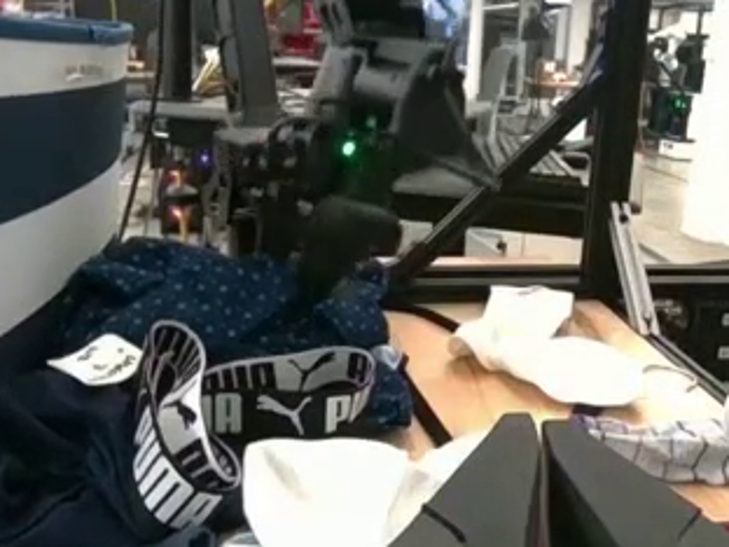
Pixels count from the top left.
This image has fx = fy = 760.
Operator: Given the spot at pixel (302, 515) and the spot at pixel (505, 471), return the one farther from the camera.
Robot: The farther one is the spot at pixel (302, 515).
Operator: Which is farther away in this picture, the spot at pixel (676, 396) or the spot at pixel (139, 503)?
Robot: The spot at pixel (676, 396) is the more distant one.
Operator: Would you say the spot at pixel (487, 543) or the spot at pixel (480, 326) is farther from the camera?
Robot: Looks like the spot at pixel (480, 326).
Operator: What's the camera depth reading for the spot at pixel (466, 524)?
Robot: Looks like 7.0 cm.
Operator: Taking depth into account, what's the distance between the spot at pixel (480, 326) and the spot at pixel (139, 503)?
Robot: Somewhere around 44.3 cm.
